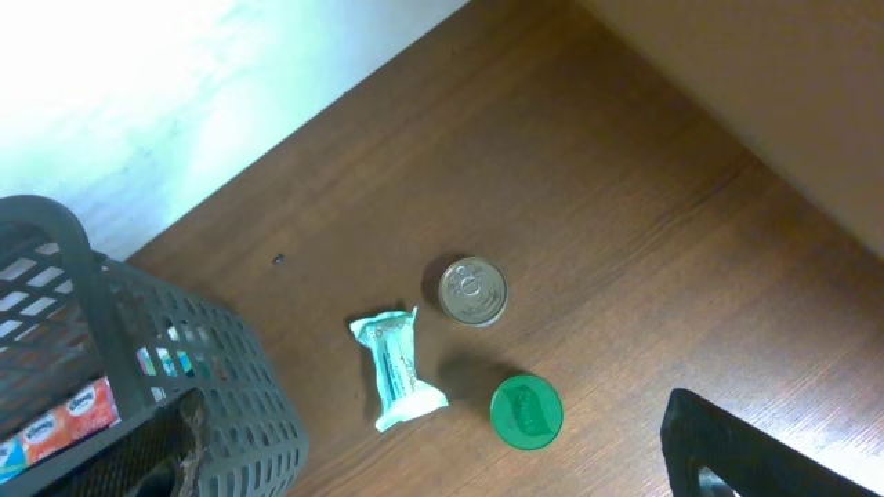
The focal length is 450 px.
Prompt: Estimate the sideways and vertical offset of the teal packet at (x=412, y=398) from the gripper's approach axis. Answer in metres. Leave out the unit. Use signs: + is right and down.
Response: -0.028, 0.258

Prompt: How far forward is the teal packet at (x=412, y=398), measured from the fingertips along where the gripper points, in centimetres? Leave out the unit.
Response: 27.9

